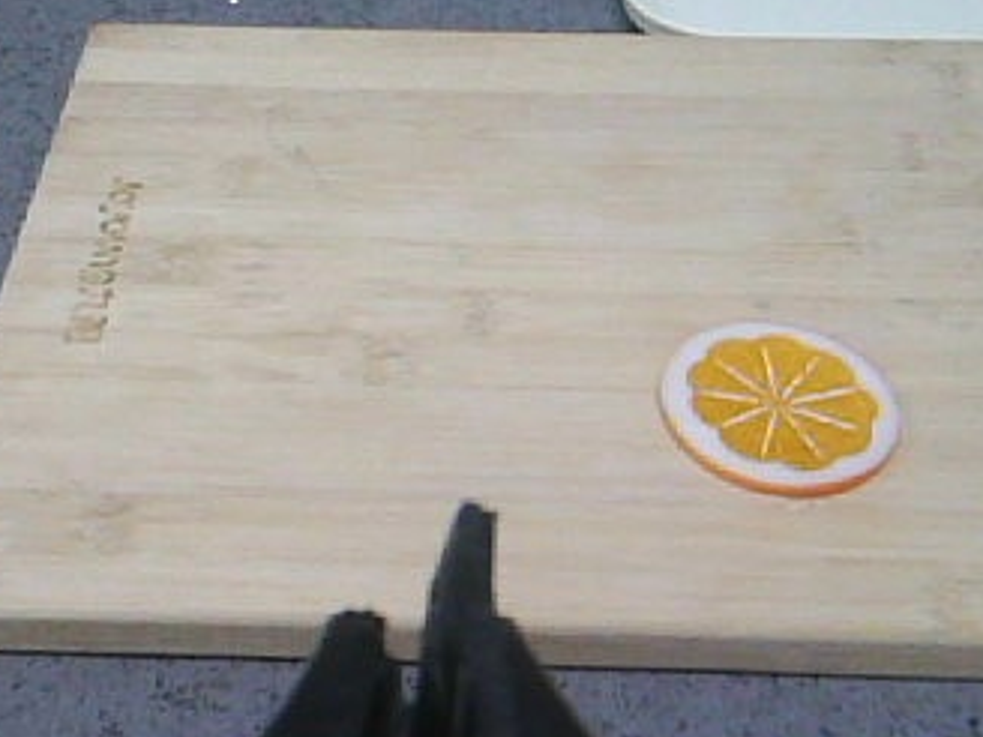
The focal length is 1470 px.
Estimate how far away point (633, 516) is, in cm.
34.3
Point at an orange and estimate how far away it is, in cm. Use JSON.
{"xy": [771, 405], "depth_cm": 36.3}
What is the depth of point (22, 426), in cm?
36.1
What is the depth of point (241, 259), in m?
0.407
